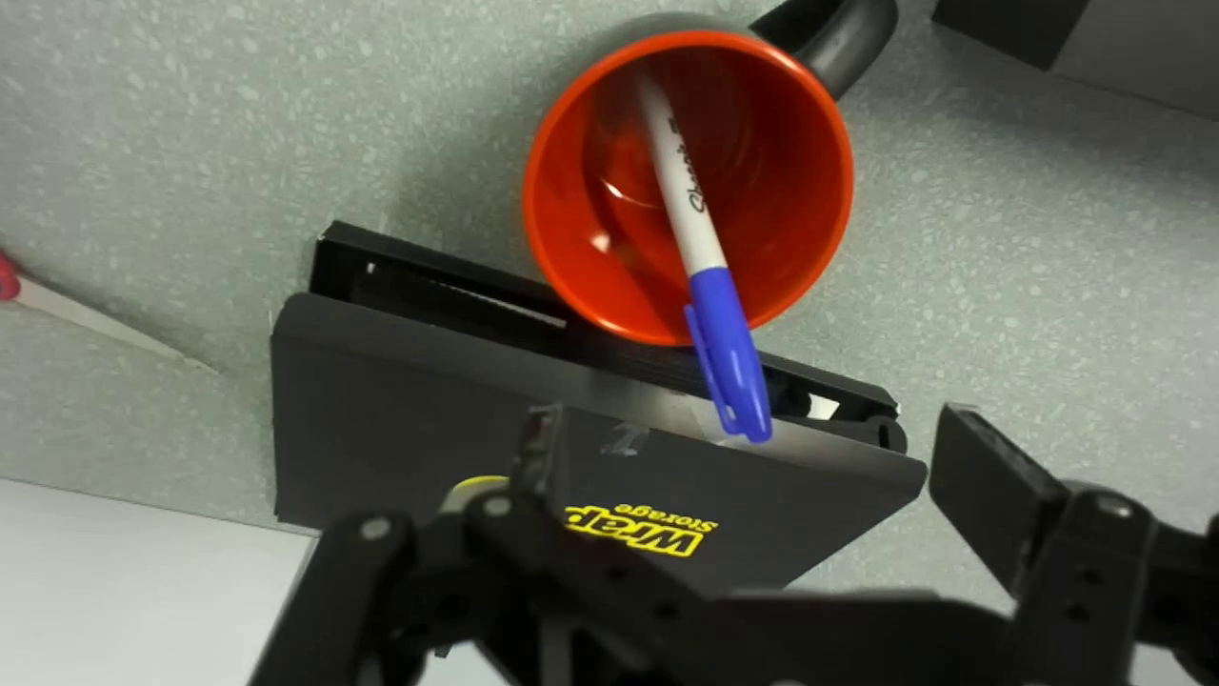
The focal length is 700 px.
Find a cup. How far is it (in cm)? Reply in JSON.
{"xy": [785, 225], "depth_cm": 21.3}
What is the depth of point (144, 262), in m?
0.29
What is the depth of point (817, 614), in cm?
9.3
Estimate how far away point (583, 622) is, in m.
0.09
